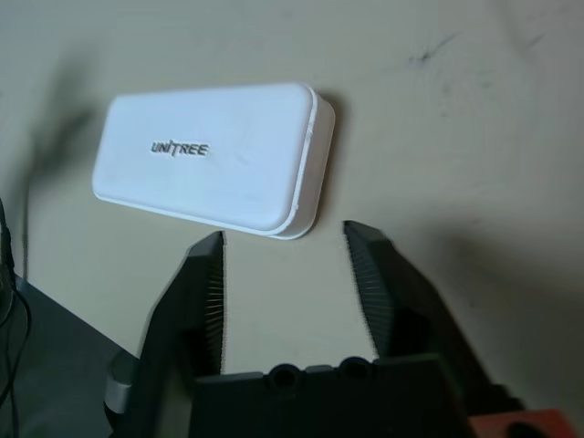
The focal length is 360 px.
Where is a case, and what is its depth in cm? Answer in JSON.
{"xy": [214, 160], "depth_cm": 24.9}
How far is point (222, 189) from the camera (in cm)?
23.9
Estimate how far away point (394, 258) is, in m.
0.101
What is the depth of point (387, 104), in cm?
21.4
